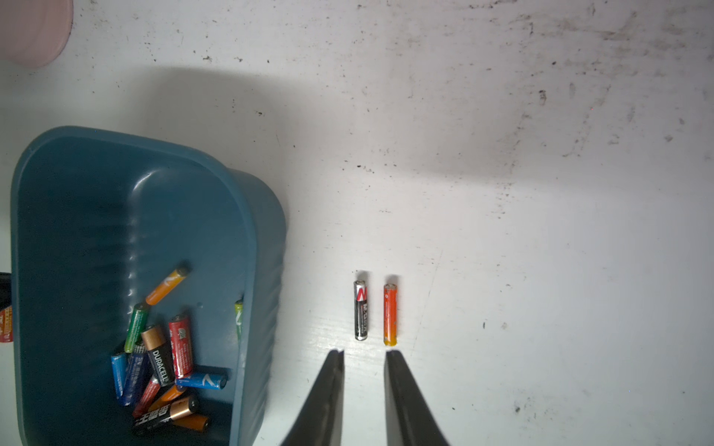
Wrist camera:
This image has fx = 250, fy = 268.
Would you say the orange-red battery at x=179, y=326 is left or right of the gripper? Left, no doubt.
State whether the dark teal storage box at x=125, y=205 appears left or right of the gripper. Going by the photo, left.
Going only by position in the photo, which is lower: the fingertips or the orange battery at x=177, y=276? The fingertips are lower in the photo.
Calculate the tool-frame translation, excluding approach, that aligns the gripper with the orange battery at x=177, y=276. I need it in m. The in-plane displacement from the gripper axis to the orange battery at x=177, y=276 amounts to 0.151 meters left and 0.043 meters down.
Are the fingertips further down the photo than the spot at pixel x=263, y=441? No.
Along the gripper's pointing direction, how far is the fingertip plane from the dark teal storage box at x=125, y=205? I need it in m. Approx. 0.130 meters.
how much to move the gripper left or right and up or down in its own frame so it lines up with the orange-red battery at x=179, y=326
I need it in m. It's 0.151 meters left and 0.079 meters down in the gripper's frame.
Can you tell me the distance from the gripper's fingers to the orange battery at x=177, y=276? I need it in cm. I'd put it at 18.8 centimeters.
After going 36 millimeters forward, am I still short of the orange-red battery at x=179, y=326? Yes.
